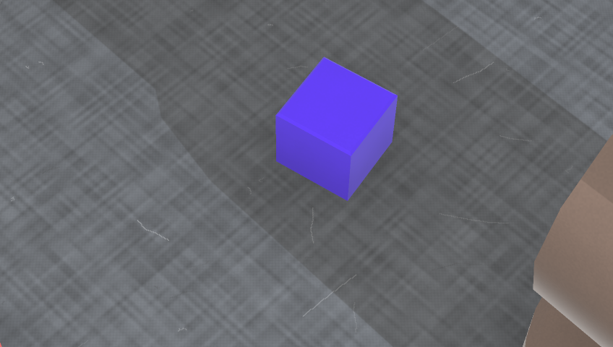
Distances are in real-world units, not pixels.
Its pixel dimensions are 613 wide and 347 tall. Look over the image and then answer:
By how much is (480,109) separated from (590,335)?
167 mm

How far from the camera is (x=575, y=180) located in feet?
1.683

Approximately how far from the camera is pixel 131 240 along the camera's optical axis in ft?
1.627

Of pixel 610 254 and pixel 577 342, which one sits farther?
pixel 577 342

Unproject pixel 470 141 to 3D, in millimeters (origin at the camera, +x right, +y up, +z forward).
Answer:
(64, 12, 522)

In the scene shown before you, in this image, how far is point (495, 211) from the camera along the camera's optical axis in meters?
0.505

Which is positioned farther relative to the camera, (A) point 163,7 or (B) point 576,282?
(A) point 163,7

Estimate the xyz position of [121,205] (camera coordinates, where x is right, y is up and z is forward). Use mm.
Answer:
(-69, -12, 504)

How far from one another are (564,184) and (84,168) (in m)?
0.183

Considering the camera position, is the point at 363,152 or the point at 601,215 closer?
the point at 601,215

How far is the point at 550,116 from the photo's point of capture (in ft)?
1.736

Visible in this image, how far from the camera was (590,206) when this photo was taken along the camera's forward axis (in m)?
0.348

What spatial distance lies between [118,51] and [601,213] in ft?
0.839

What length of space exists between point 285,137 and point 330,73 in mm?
29

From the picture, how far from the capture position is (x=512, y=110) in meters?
0.530

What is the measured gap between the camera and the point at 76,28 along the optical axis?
0.550 metres

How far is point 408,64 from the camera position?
0.542 metres
